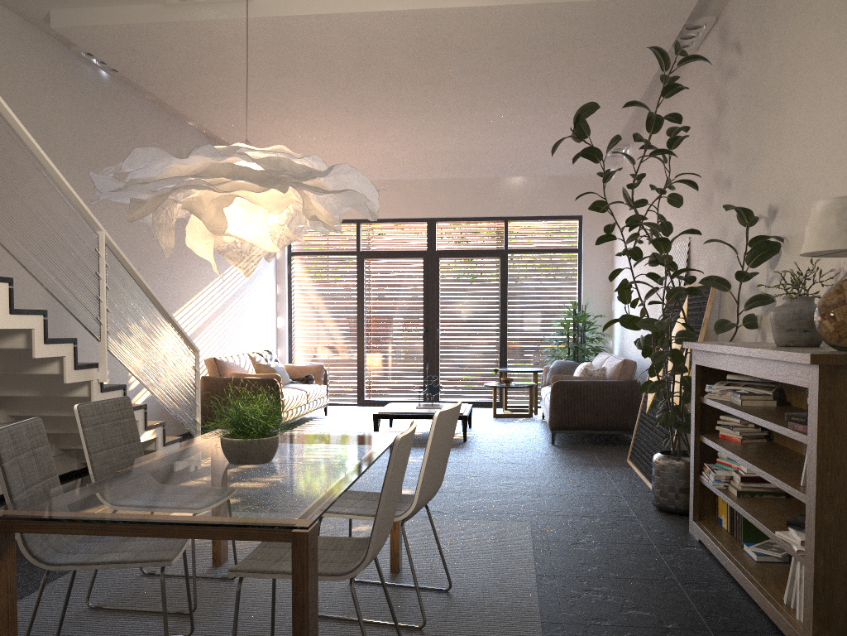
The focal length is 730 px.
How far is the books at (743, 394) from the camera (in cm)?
419.6
